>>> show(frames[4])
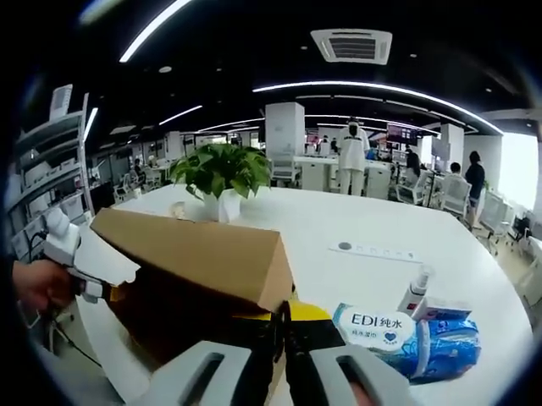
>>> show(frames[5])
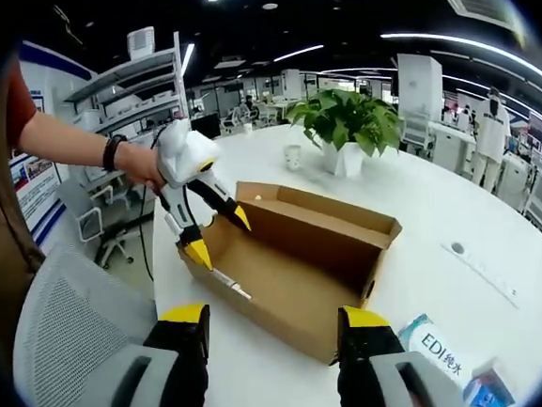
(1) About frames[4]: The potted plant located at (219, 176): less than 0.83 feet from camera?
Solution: no
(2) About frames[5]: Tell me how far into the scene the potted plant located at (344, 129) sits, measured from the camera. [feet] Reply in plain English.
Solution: Relative to the camera, the potted plant located at (344, 129) sits at a depth of 1.6 feet.
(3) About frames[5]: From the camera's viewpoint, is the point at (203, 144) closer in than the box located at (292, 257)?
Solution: yes
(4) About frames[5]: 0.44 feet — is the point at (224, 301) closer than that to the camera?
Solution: no
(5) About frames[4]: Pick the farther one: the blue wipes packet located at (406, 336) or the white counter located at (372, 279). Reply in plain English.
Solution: Depth comparison of the blue wipes packet located at (406, 336) and the white counter located at (372, 279): the farther is the white counter.
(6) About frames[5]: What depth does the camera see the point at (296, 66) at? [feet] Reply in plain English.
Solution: The camera depth at the point at (296, 66) is 16.5 feet.
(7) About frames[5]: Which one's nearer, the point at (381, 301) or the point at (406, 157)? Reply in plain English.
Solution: Checking the point at (381, 301) against the point at (406, 157), the one with less depth is the point at (381, 301).
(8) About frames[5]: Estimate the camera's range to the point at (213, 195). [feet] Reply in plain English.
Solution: Along the camera's viewing axis, the point at (213, 195) is 1.0 feet out.
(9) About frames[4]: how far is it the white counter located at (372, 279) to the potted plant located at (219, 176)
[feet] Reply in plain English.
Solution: The white counter located at (372, 279) and the potted plant located at (219, 176) sit about 1.7 feet from each other.
